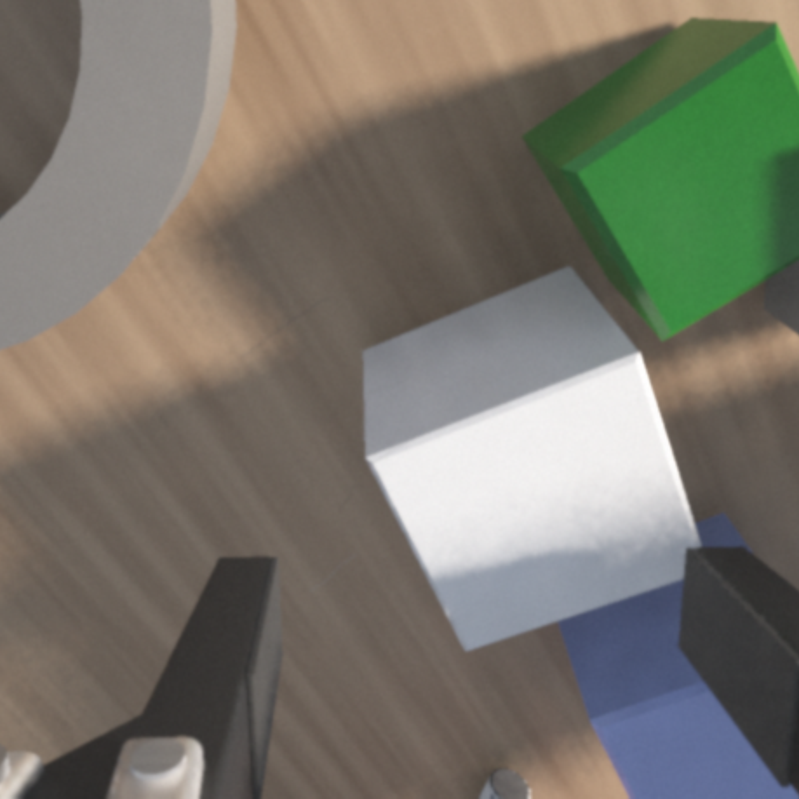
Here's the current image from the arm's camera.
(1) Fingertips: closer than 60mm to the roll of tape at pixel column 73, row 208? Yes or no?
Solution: No
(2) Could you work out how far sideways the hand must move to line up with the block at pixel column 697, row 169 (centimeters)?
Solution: Looks like 2.8cm to the right.
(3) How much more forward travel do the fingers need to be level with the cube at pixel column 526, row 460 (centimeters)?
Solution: I'd say 0.6cm.
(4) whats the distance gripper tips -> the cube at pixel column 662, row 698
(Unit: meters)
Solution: Something like 0.049m.
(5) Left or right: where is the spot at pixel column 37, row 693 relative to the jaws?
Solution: Left.
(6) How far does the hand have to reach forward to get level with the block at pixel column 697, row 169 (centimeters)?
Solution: 0.6cm from the fingertips.
